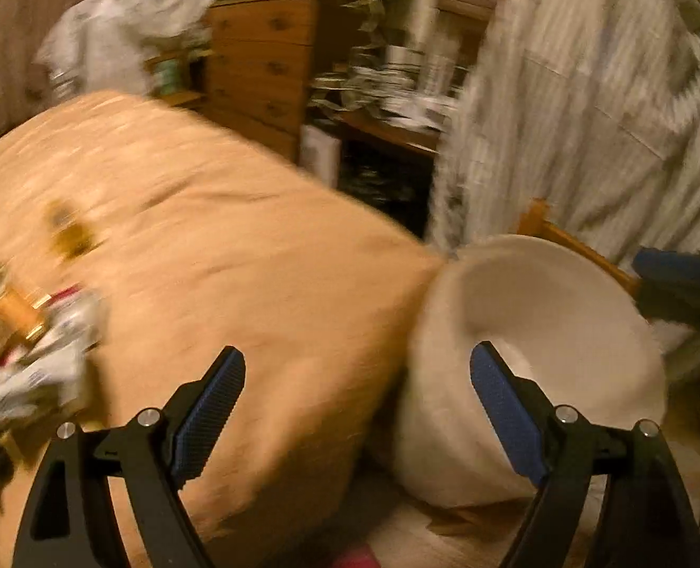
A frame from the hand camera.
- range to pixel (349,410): 227 millimetres
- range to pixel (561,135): 522 millimetres
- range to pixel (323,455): 215 millimetres
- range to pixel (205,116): 1517 millimetres
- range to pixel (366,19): 859 millimetres
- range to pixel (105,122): 517 millimetres
